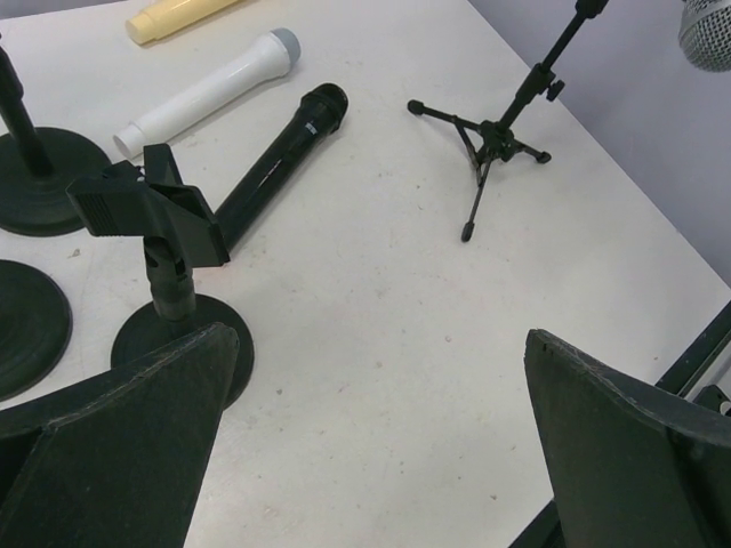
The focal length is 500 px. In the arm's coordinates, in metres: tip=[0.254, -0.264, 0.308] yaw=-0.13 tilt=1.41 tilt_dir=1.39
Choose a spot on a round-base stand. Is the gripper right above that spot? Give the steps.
Round-base stand: at (143, 337)
Where the gripper would land: (269, 471)
Error right in the picture ~ -0.114 m
Error up in the picture ~ 0.092 m
Picture right, in the arm's axes = (cos(yaw), sin(yaw)) = (cos(-0.13), sin(-0.13)) = (0.992, -0.130)
Picture up, in the arm's axes = (-sin(yaw), cos(yaw)) = (0.130, 0.992)
Move = error right * picture right + error up * picture up = -0.114 * (0.992, -0.130) + 0.092 * (0.130, 0.992) = (-0.101, 0.106) m
New position = tip + move = (0.254, -0.264) + (-0.101, 0.106) = (0.153, -0.158) m
Distance to move = sqrt((-0.101)**2 + 0.106**2) = 0.146 m
Lined up (within 0.02 m)? 0.146 >= 0.02, so no
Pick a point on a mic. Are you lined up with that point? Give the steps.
Mic: at (725, 25)
Where the gripper would land: (269, 471)
Error right in the picture ~ 0.230 m
Error up in the picture ~ 0.251 m
Picture right, in the arm's axes = (cos(yaw), sin(yaw)) = (cos(-0.13), sin(-0.13)) = (0.992, -0.130)
Picture up, in the arm's axes = (-sin(yaw), cos(yaw)) = (0.130, 0.992)
Move = error right * picture right + error up * picture up = 0.230 * (0.992, -0.130) + 0.251 * (0.130, 0.992) = (0.261, 0.219) m
New position = tip + move = (0.254, -0.264) + (0.261, 0.219) = (0.515, -0.045) m
Distance to move = sqrt(0.261**2 + 0.219**2) = 0.341 m
Lined up (within 0.02 m)? 0.341 >= 0.02, so no
